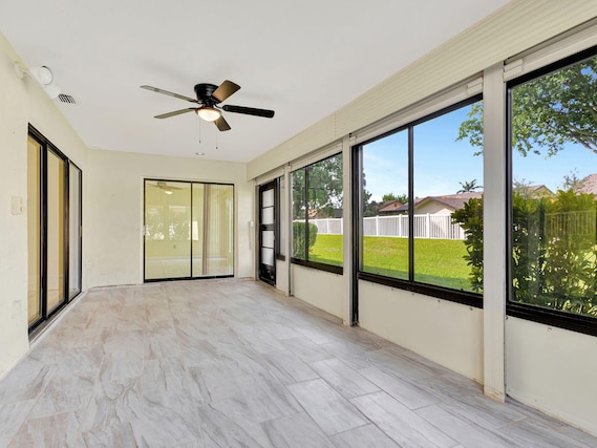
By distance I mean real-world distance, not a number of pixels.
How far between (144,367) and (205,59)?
9.74 feet

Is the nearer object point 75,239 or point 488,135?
point 488,135

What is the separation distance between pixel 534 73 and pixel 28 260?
510 cm

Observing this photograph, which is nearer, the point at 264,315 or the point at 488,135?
the point at 488,135

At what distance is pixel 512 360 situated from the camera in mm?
2364

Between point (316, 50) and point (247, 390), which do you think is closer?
point (247, 390)

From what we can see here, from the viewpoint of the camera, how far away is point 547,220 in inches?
90.7

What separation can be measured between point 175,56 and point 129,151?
179 inches

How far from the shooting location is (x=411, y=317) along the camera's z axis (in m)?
3.31

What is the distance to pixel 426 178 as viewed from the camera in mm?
3312

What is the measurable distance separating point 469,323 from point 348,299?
1.65 meters

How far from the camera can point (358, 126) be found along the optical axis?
12.9 ft

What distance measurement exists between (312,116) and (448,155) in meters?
2.18

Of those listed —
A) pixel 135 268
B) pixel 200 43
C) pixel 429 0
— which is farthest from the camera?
pixel 135 268

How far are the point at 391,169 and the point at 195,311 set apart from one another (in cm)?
351

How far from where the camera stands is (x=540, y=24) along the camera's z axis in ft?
6.98

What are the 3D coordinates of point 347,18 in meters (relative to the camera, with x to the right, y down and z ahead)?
(0.38, -1.61, 2.47)

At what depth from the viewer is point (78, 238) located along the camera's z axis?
589 cm

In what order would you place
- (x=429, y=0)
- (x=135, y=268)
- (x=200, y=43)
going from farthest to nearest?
1. (x=135, y=268)
2. (x=200, y=43)
3. (x=429, y=0)

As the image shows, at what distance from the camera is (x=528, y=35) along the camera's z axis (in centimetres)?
220

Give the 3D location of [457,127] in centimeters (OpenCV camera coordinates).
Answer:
(151, -92, 302)

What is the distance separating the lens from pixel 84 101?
3.98 meters

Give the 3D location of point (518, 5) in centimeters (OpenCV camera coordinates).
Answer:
(154, -153, 224)
